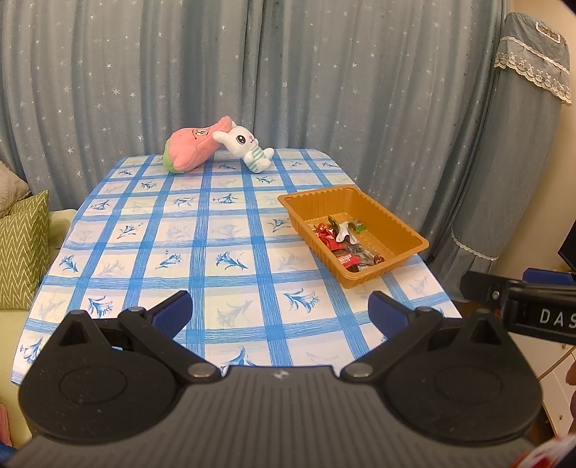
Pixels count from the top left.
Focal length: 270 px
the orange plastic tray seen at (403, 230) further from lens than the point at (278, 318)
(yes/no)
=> yes
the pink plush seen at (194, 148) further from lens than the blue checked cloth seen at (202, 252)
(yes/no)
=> yes
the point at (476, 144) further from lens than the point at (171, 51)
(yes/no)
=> yes
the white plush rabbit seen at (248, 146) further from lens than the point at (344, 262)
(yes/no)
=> yes
